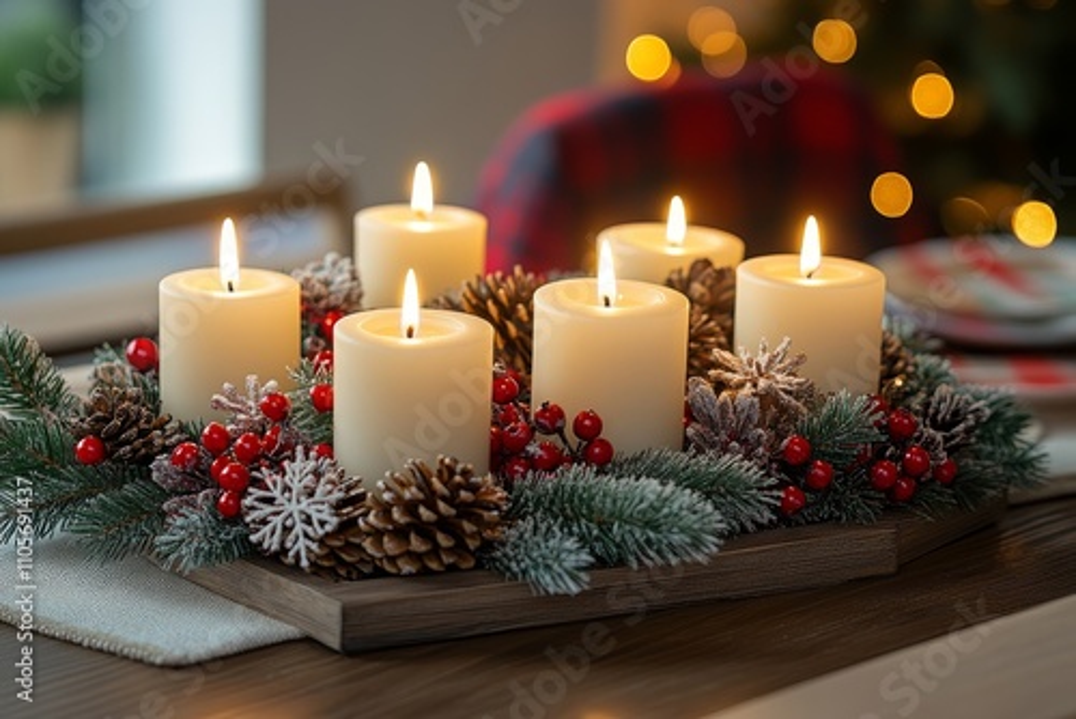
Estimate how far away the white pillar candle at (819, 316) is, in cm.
133.1
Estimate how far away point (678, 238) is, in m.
1.436
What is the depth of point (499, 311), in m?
1.367
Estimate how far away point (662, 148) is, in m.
2.313
